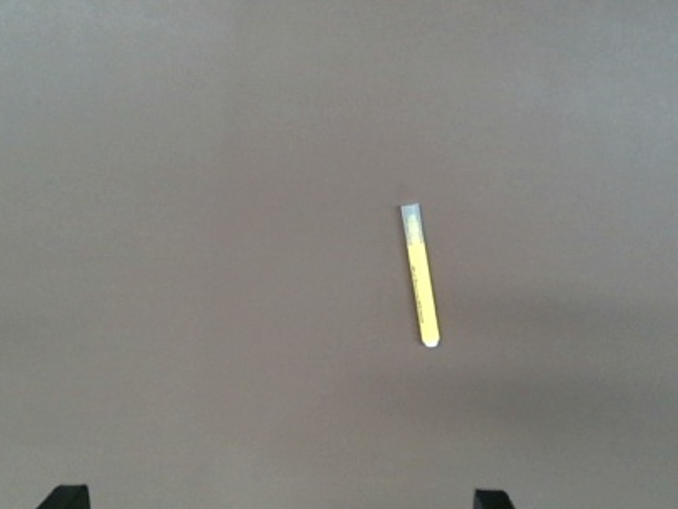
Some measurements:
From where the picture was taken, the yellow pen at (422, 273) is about 0.584 m away.
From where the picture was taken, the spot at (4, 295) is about 0.571 m away.
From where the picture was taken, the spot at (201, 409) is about 0.602 m away.
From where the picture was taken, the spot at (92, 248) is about 0.568 m away.
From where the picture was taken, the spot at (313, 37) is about 0.542 m away.
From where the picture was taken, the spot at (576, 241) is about 0.588 m away.
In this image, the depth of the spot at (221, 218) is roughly 0.568 m.
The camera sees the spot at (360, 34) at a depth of 0.544 m.
